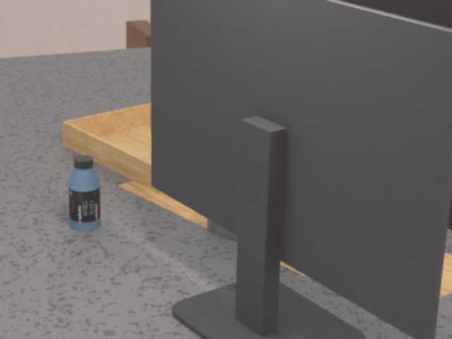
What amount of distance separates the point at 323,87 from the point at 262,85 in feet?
0.36

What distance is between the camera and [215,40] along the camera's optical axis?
1.22 meters

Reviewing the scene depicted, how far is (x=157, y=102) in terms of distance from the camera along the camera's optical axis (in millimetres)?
1362

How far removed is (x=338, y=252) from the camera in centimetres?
111.1

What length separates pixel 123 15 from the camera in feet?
15.84

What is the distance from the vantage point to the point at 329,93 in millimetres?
1070

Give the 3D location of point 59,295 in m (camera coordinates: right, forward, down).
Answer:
(-0.226, 1.330, 0.171)

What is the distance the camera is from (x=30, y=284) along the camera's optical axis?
1.36 m

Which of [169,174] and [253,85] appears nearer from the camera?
[253,85]

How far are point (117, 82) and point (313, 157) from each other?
1.27 m

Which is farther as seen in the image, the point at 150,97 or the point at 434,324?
the point at 150,97

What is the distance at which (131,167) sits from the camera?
172.2cm

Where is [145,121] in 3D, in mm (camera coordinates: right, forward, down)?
(-164, 2004, -99)

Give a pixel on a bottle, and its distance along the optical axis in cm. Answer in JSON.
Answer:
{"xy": [84, 195], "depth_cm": 150.4}

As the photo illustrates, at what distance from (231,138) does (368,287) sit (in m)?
0.28

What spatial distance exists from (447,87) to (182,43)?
450 mm

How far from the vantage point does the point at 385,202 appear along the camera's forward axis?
1.03 metres

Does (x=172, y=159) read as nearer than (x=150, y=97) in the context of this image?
Yes
